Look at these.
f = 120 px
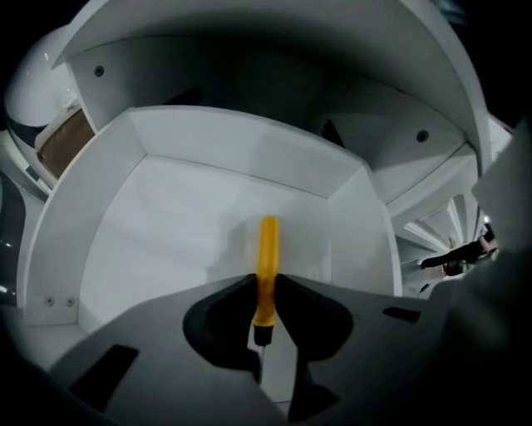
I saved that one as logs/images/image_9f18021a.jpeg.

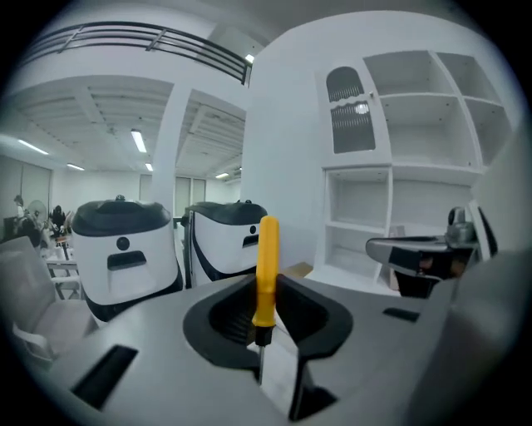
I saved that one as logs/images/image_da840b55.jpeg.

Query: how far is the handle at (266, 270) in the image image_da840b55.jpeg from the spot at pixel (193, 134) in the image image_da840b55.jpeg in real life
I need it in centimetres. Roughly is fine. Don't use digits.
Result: Three hundred twenty centimetres.
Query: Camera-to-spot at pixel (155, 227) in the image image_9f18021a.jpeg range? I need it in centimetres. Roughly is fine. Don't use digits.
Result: Eleven centimetres.
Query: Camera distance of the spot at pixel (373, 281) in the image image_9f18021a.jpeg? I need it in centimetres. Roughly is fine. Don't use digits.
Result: Eight centimetres.
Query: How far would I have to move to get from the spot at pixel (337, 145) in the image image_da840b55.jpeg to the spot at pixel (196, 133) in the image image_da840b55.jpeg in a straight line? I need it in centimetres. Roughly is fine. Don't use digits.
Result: Two hundred ninety-seven centimetres.
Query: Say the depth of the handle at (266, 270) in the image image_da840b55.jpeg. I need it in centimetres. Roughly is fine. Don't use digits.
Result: Ten centimetres.
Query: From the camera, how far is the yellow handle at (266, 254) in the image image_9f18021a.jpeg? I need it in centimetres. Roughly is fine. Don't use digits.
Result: Eleven centimetres.
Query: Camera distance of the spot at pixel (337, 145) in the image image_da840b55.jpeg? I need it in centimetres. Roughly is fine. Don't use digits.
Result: Forty-nine centimetres.
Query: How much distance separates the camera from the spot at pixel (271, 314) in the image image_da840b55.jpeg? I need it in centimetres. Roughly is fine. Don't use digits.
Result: Nine centimetres.
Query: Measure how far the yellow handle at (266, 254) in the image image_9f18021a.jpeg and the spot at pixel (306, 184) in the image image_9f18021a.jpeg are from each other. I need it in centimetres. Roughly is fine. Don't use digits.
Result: Eleven centimetres.
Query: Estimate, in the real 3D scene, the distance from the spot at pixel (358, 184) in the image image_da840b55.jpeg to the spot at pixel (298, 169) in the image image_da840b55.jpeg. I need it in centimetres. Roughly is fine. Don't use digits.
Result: Forty-seven centimetres.
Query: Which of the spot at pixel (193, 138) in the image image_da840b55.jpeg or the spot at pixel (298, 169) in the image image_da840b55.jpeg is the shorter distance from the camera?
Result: The spot at pixel (298, 169) in the image image_da840b55.jpeg.
